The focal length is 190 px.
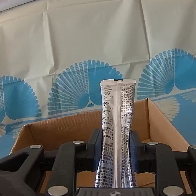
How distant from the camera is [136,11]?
60.3 centimetres

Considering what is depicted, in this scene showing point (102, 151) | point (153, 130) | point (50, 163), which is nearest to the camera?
point (50, 163)

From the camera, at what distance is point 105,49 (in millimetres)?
620

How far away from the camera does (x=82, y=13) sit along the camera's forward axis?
1.966ft

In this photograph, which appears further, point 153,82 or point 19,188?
point 153,82

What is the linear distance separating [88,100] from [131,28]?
11.00 inches

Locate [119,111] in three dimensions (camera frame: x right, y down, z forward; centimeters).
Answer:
(1.5, 0.9, 13.7)

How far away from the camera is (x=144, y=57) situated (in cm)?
63.1

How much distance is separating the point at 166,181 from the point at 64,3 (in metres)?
0.647

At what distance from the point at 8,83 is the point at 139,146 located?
24.46 inches

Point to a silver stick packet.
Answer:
[117, 122]

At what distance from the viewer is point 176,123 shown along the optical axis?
50.8 centimetres

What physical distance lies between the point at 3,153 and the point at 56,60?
339 millimetres

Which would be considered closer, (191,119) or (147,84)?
(191,119)

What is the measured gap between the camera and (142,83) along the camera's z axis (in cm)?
64.6

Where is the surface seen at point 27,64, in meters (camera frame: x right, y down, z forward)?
(-0.239, -0.109, 0.620)

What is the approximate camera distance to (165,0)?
59.8cm

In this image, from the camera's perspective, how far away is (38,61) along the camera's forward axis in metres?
0.618
